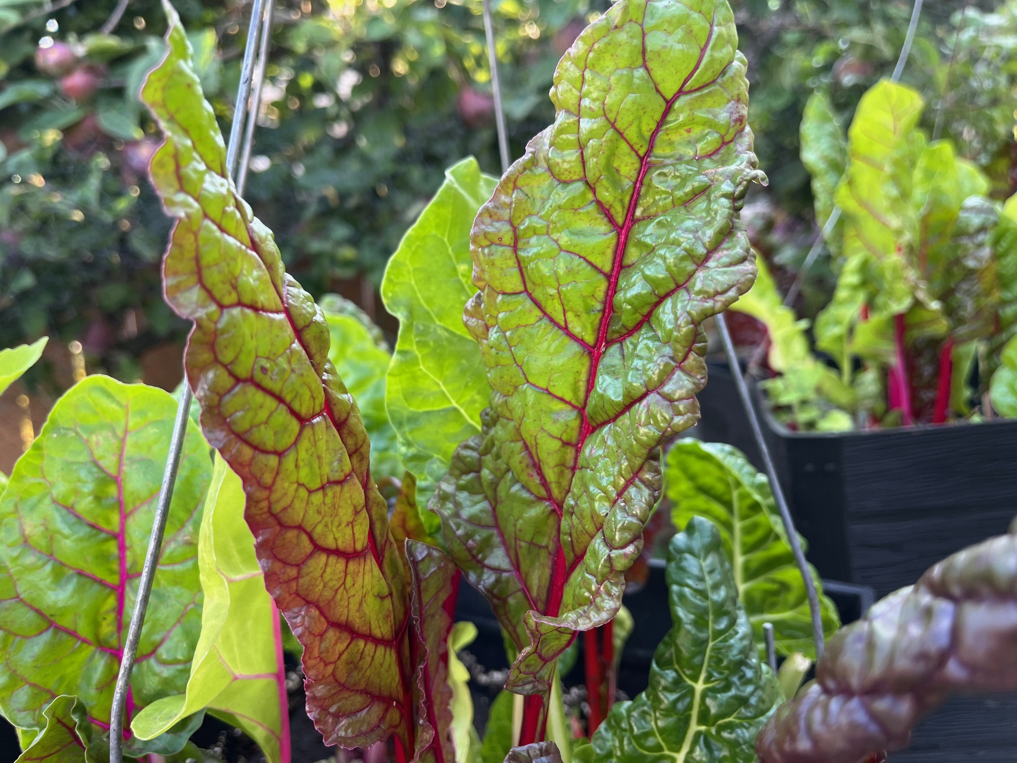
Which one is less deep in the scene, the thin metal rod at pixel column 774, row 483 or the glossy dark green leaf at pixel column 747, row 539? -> Closer: the thin metal rod
